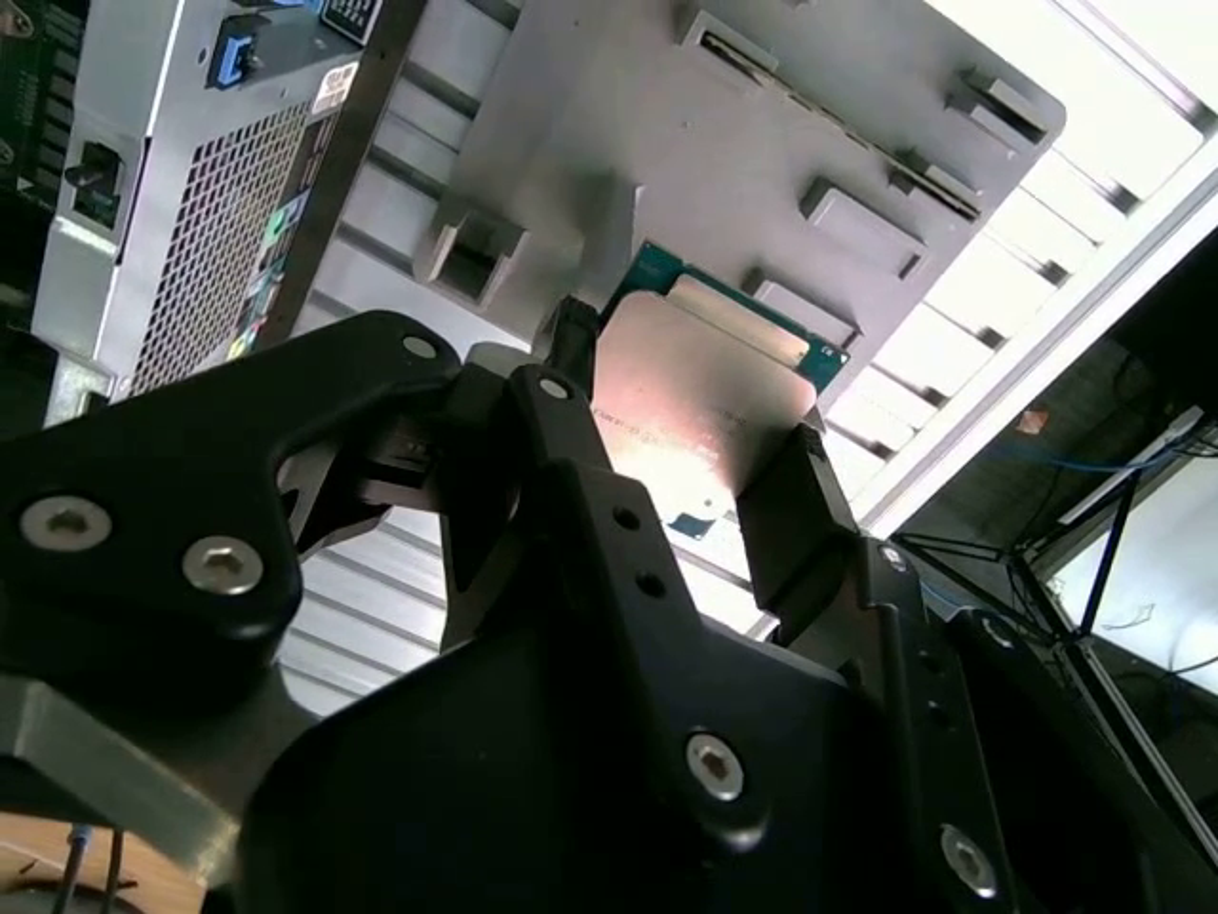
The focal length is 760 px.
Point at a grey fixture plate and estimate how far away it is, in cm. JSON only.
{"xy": [606, 90], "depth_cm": 31.1}
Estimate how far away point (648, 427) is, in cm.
14.9
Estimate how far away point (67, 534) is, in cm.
6.1
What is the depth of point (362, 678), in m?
0.529
